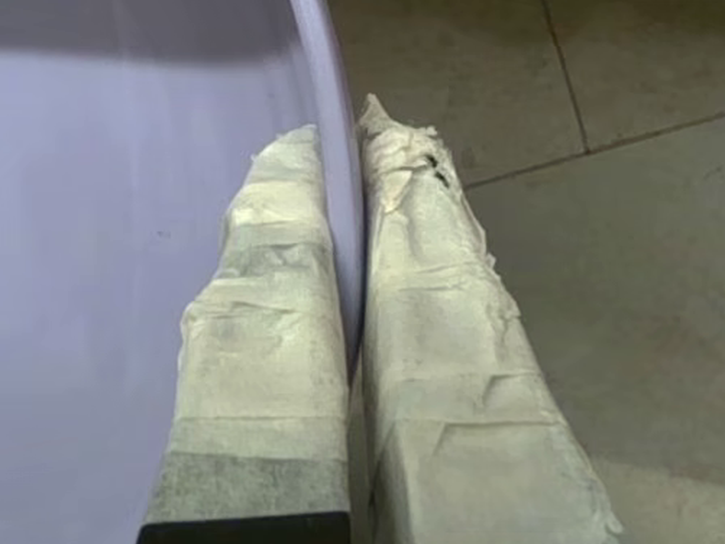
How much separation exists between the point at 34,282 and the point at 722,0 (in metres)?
0.577

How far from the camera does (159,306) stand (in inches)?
6.36

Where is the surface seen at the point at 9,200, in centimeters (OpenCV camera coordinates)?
(-6.8, -1.4, 17.3)

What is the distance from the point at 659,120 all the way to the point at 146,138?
0.552 meters

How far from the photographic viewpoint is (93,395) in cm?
17.1

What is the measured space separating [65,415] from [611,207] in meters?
0.547

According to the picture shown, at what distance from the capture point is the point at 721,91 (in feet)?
2.090

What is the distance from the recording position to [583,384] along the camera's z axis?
0.683 m

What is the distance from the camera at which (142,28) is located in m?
0.154

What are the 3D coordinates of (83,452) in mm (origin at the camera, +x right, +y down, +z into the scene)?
(-53, 34, 173)

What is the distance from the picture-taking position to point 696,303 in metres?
0.652

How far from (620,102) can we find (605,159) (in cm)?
4.1

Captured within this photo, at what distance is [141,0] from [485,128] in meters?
0.558

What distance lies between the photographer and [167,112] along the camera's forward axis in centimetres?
15.5

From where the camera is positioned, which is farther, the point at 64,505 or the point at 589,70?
the point at 589,70

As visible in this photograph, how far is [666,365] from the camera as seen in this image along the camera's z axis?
2.173ft

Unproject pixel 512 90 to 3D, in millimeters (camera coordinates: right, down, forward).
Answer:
(106, -132, 683)

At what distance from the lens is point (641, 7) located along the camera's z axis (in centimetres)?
64.9

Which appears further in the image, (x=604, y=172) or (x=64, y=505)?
(x=604, y=172)

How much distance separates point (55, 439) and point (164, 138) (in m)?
0.062
